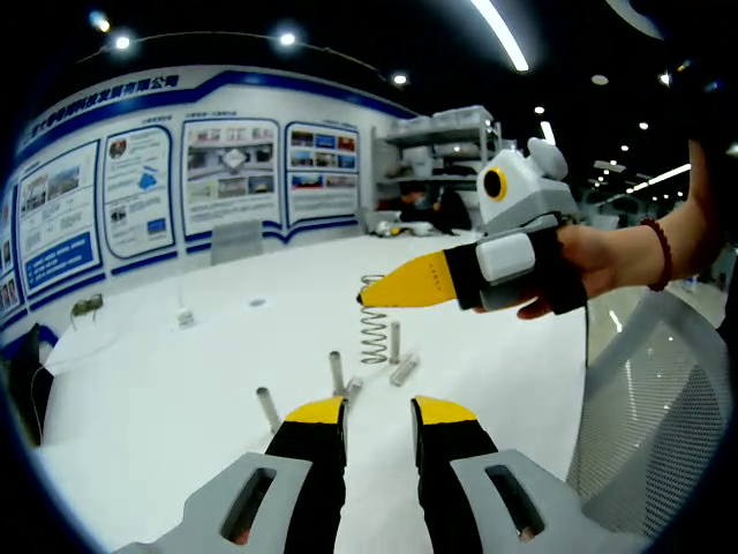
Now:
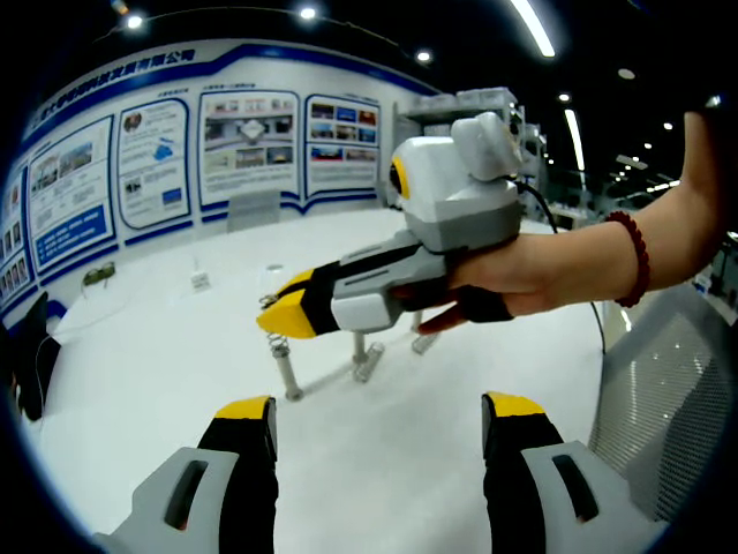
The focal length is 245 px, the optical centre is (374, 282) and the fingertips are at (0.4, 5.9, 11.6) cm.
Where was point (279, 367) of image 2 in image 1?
[263, 406]
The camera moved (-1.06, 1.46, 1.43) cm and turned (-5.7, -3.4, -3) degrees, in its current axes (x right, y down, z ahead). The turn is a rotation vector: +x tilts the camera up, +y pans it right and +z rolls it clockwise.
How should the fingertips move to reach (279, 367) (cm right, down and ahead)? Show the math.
Same point in image 1: (263, 406)
Lens distortion: too large to triangulate
Estimated depth ~ 18.3 cm
Right of the camera ~ -7.9 cm
Down from the camera ~ 7.0 cm
From the fingertips = (right, down, depth) - fingertips = (-7.9, 7.0, 18.3) - (0.4, 5.9, 11.6) = (-8.3, 1.1, 6.7) cm
Between the fingers? no
